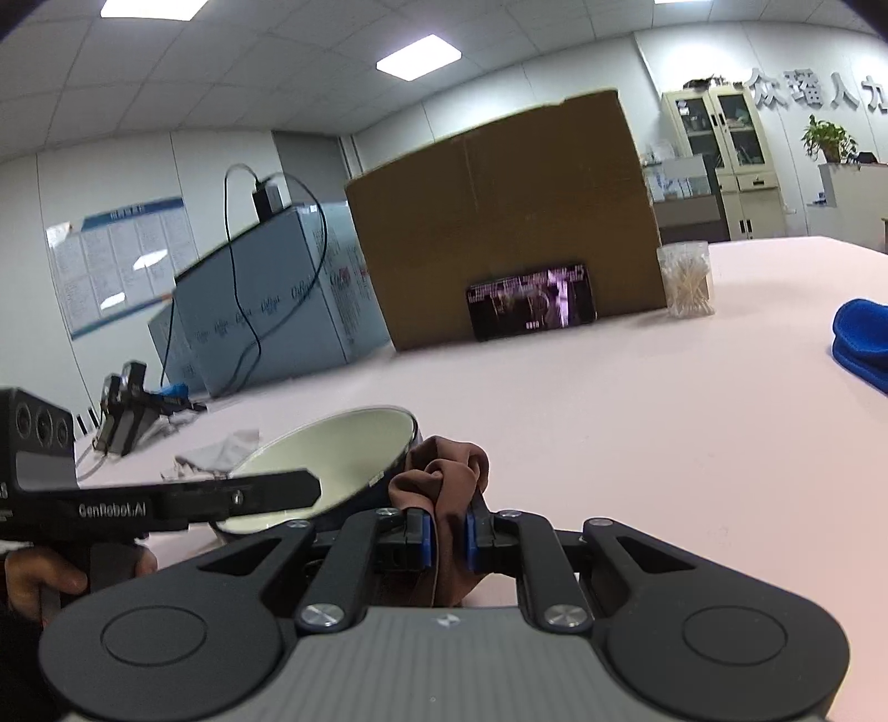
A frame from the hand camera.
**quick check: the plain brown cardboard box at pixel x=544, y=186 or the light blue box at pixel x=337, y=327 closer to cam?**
The nearer one is the plain brown cardboard box.

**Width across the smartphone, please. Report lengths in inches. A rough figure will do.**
My estimate is 3 inches.

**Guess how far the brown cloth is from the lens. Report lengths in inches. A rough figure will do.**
5 inches.

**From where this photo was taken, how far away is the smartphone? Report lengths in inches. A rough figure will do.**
20 inches or so.

